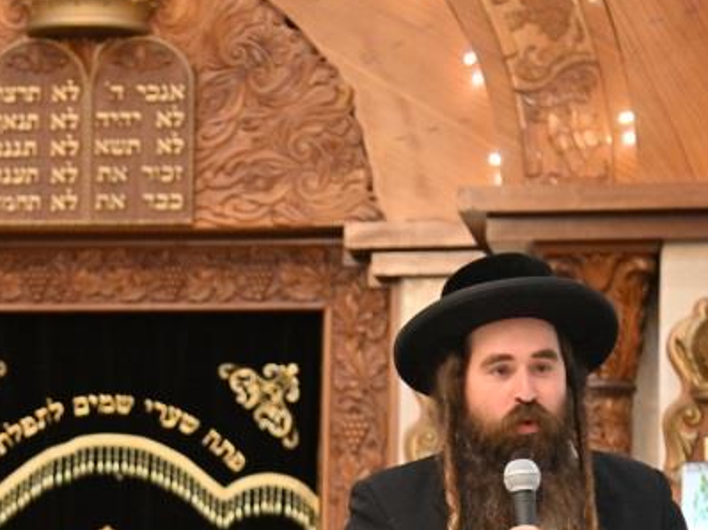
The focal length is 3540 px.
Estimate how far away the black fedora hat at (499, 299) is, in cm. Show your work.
Edges: (393, 347), (618, 316)
True size ≈ 34.5 cm
Size in pixels = sqrt((618 - 393)^2 + (347 - 316)^2) = 227 px
Distance = focal length * true size / size in pixels = 3540 * 34.5 / 227 = 538.0 cm
